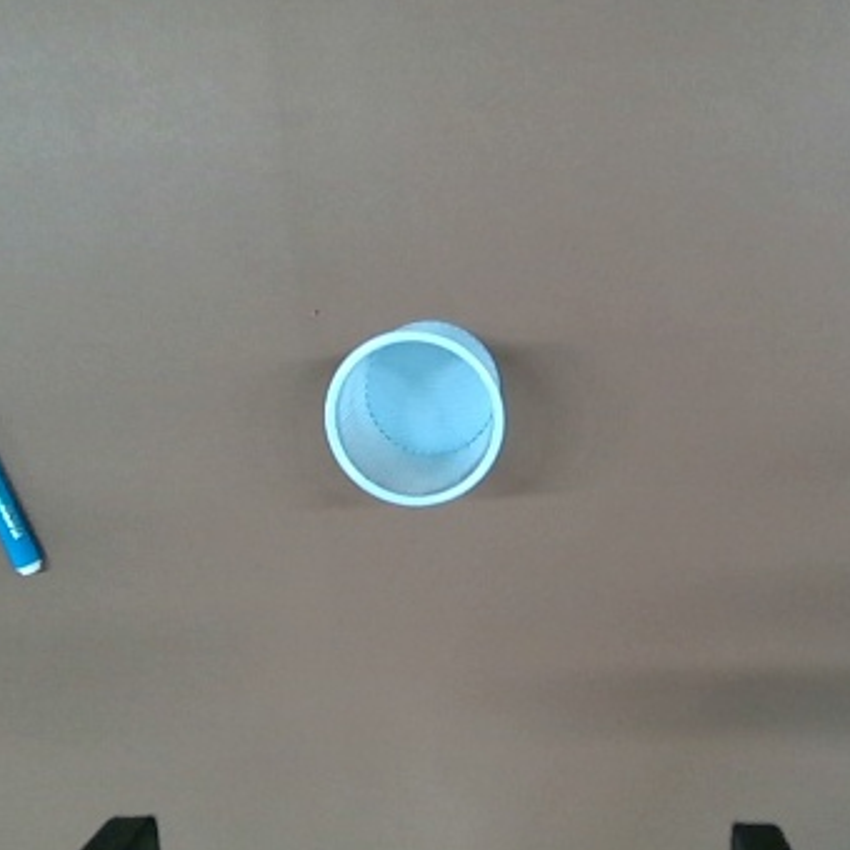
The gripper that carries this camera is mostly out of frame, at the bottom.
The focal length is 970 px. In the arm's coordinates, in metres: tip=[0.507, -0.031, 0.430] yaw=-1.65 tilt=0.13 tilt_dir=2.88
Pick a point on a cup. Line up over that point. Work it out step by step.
Cup: at (411, 401)
Going straight down, the gripper lands at: (512, 419)
Error right in the picture ≈ -0.059 m
Error up in the picture ≈ 0.013 m
Picture right, in the arm's axes = (cos(yaw), sin(yaw)) = (cos(-1.65), sin(-1.65)) = (-0.079, -0.997)
Picture up, in the arm's axes = (-sin(yaw), cos(yaw)) = (0.997, -0.079)
Move = error right · picture right + error up · picture up = -0.059 · (-0.079, -0.997) + 0.013 · (0.997, -0.079) = (0.018, 0.058) m
New position = tip + move = (0.507, -0.031) + (0.018, 0.058) = (0.525, 0.027) m
Length of the move = √(0.018² + 0.058²) = 0.061 m
Lined up before moving (within 0.02 m)? 0.061 ≥ 0.02, so no
